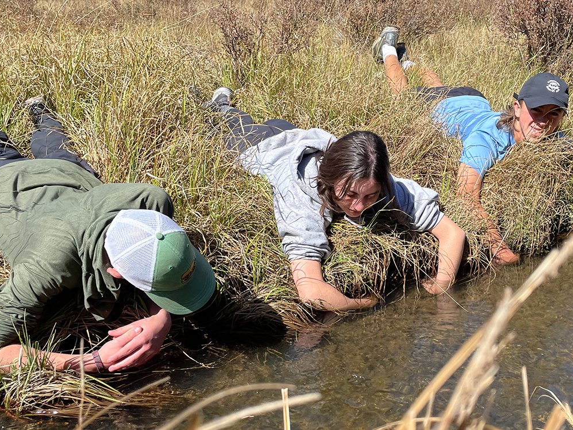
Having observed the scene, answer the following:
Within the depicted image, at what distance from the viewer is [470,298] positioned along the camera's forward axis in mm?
3754

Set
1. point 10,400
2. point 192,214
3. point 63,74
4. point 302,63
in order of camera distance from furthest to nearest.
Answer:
point 302,63 > point 63,74 > point 192,214 > point 10,400

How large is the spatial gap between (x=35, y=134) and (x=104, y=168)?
0.54m

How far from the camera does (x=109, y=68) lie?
14.4 feet

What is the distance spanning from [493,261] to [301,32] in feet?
8.57

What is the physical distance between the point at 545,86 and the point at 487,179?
0.75m

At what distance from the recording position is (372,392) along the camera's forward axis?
113 inches

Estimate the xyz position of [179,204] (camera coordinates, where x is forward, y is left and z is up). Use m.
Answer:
(3.57, 0.59, 0.06)

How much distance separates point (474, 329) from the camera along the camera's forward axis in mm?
3398

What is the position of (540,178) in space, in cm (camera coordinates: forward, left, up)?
(434, -173, 25)

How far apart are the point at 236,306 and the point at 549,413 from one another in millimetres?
1572

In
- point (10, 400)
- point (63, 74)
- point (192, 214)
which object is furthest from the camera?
point (63, 74)

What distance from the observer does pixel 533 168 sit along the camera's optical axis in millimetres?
4343

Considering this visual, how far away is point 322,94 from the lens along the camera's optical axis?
184 inches

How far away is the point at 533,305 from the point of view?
142 inches

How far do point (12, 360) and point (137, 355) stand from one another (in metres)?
0.50

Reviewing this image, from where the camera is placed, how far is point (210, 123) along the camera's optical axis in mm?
4170

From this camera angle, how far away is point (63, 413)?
2688mm

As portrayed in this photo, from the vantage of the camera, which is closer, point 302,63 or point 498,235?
point 498,235

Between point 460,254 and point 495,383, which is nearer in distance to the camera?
point 495,383

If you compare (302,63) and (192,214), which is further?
(302,63)

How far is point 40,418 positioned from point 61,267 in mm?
662

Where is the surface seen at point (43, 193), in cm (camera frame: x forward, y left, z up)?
(296, 111, 10)
